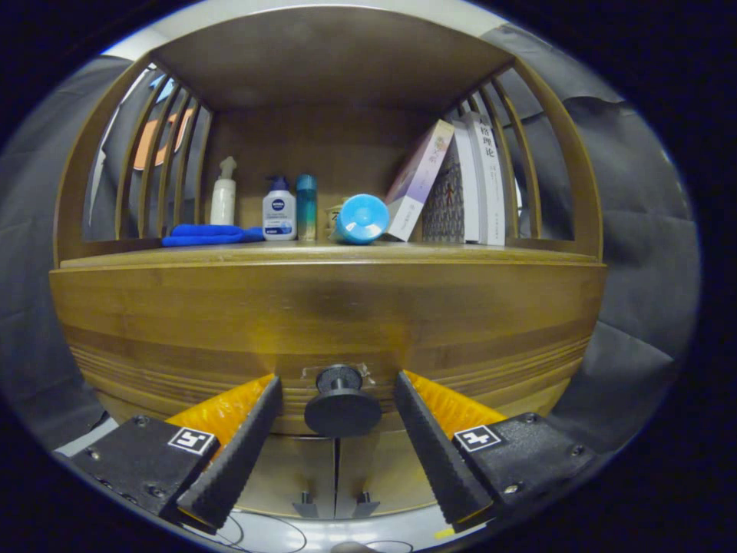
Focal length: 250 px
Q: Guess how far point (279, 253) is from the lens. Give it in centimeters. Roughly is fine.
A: Close to 12 centimeters.
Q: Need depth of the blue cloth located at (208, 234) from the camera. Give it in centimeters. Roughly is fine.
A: Roughly 29 centimeters from the viewpoint.
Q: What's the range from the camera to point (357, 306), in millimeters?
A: Around 129 millimeters.
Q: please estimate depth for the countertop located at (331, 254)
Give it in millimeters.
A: I'd say 125 millimeters.
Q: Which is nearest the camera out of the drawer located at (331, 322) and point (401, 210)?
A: Looks like the drawer located at (331, 322).
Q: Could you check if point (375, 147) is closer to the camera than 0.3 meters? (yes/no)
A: No
